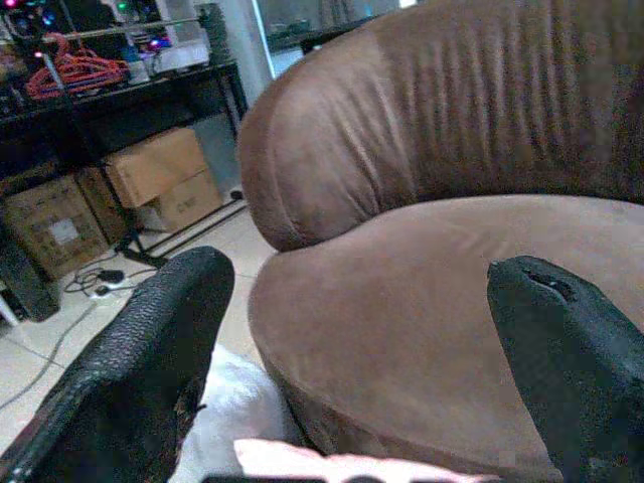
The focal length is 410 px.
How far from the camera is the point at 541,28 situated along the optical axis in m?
0.671

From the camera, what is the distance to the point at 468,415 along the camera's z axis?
1.251 ft

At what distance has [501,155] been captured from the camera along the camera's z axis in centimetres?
72.6

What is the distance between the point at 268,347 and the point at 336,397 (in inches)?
5.38

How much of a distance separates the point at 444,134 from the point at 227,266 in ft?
2.378

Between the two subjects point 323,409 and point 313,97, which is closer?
point 323,409

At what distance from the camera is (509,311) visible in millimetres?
92

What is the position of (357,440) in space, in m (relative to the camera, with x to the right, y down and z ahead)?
(0.033, 0.217, 0.447)

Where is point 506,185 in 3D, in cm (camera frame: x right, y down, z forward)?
(32.7, -10.2, 74.4)

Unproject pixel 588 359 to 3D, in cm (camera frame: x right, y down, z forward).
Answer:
(4.2, 1.9, 6.5)

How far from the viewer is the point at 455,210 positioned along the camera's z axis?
0.717 metres

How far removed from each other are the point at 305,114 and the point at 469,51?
313 mm

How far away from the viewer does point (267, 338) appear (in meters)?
0.558

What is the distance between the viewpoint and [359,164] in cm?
75.9

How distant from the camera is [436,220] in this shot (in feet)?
2.242

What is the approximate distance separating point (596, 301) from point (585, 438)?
0.076 ft

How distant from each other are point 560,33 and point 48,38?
5.101 feet

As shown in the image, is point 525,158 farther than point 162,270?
Yes

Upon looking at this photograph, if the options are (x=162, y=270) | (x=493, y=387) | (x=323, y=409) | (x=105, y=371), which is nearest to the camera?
(x=105, y=371)

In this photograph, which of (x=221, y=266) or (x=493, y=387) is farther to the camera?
(x=493, y=387)

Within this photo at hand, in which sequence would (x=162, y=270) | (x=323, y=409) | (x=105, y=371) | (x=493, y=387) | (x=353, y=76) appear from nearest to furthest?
(x=105, y=371) < (x=162, y=270) < (x=493, y=387) < (x=323, y=409) < (x=353, y=76)

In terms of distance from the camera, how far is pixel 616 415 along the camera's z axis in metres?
0.061

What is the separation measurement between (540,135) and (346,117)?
333mm
